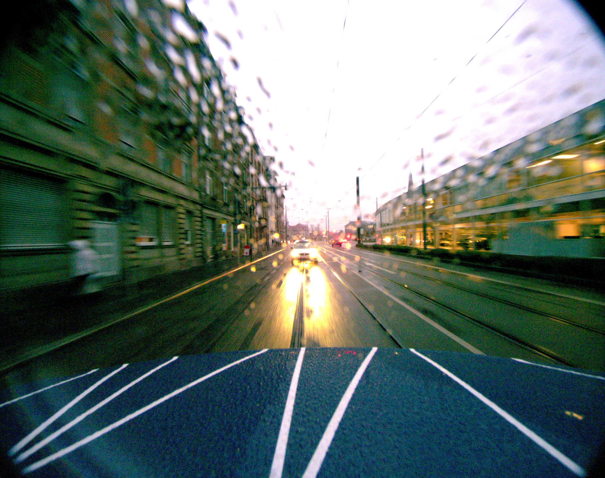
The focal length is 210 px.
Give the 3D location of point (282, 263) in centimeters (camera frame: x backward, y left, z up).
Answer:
(-1553, 153, -159)

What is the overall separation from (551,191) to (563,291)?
8.36 metres

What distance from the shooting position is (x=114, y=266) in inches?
317

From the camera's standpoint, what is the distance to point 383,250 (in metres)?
22.7

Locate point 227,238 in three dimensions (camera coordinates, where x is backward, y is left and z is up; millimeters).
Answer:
(-16852, 6068, 190)

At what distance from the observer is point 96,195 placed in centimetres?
714

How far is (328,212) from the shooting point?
3170 centimetres

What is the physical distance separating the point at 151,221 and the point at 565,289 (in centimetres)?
1546

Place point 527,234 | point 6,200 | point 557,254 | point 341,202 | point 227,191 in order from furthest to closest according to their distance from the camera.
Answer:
point 341,202, point 227,191, point 527,234, point 557,254, point 6,200

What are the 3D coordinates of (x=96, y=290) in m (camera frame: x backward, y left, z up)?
(-5.70, 5.54, -1.31)

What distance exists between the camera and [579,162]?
11843mm

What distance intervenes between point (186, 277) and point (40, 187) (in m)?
5.49

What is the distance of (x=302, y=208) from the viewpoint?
57.9m

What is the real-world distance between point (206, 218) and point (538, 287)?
55.2 feet

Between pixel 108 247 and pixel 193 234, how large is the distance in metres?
5.45

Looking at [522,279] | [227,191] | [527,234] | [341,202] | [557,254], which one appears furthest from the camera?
[341,202]

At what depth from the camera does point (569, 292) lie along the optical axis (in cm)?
611

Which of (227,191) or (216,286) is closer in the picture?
(216,286)

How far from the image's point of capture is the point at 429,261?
13.7 meters

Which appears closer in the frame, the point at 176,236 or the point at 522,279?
the point at 522,279

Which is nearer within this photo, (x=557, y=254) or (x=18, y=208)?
(x=18, y=208)

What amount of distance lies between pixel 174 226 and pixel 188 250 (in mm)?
1821

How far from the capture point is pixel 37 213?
18.7 ft
